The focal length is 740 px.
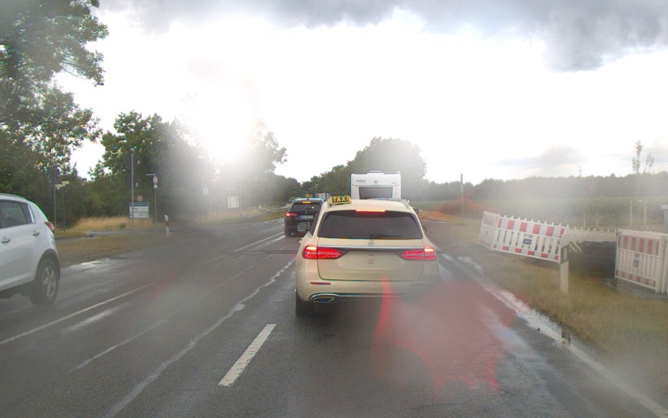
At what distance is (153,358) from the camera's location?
717 centimetres

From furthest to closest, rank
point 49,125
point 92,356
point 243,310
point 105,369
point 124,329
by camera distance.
point 49,125, point 243,310, point 124,329, point 92,356, point 105,369

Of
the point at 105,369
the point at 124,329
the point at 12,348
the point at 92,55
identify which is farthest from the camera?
the point at 92,55

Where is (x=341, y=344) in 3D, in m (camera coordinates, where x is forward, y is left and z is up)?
(8.12, -0.09, -1.41)

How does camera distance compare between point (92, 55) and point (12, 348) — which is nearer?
point (12, 348)

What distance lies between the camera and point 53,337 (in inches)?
334

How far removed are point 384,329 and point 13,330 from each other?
4397 mm

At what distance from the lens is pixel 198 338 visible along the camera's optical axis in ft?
27.2

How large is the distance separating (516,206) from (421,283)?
1852 inches

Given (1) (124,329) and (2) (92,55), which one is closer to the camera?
(1) (124,329)

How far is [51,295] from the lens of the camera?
36.9 feet

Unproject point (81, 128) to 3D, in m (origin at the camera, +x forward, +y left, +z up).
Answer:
(33.98, 11.38, 3.45)

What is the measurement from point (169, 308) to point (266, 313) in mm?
1442

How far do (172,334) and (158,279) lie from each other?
6.67 metres

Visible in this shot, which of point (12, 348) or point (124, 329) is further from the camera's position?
point (124, 329)

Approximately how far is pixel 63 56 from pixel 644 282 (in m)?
24.7

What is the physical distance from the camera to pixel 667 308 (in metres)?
11.1

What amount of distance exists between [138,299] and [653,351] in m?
7.60

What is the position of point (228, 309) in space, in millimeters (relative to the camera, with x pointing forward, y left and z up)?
(10166, 1432, -1306)

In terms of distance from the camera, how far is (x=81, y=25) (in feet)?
96.4

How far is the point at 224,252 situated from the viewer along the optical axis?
866 inches

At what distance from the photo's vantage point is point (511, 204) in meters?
53.7

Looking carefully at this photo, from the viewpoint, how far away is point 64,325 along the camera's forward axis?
9.25m
